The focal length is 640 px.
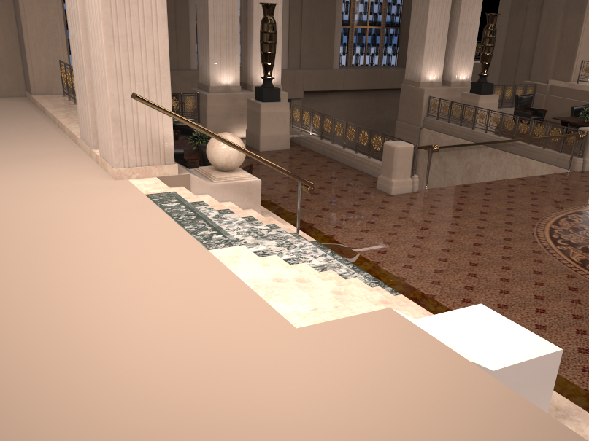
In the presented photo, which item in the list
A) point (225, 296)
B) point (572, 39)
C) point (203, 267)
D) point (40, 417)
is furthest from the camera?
point (572, 39)

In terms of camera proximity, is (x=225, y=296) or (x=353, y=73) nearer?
(x=225, y=296)

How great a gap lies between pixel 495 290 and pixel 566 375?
1852mm

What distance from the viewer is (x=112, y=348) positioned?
12.7 ft

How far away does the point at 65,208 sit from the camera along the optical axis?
21.1 feet

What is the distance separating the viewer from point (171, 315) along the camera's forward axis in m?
4.31

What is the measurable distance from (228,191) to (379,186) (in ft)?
12.5

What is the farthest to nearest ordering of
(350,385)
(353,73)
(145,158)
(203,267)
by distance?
1. (353,73)
2. (145,158)
3. (203,267)
4. (350,385)

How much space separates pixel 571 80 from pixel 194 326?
694 inches

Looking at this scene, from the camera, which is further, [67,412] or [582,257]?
[582,257]

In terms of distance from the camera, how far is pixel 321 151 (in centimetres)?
1370

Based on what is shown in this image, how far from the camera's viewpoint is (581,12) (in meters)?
18.4

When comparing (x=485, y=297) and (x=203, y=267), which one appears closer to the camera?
(x=203, y=267)

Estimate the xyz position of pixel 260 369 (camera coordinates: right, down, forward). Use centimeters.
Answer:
(-20, 87, 367)

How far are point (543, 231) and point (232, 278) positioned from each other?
6.13 metres

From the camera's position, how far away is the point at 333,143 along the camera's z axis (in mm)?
13444

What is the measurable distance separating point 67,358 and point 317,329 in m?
1.55

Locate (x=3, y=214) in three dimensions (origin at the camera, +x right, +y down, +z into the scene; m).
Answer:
(-2.72, -0.04, 6.19)

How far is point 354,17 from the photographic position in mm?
24113

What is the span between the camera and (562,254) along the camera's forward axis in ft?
28.1

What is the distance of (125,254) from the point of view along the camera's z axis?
17.5ft

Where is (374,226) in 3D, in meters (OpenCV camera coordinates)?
(1.15, 0.09, 9.34)

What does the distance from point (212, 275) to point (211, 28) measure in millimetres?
10266
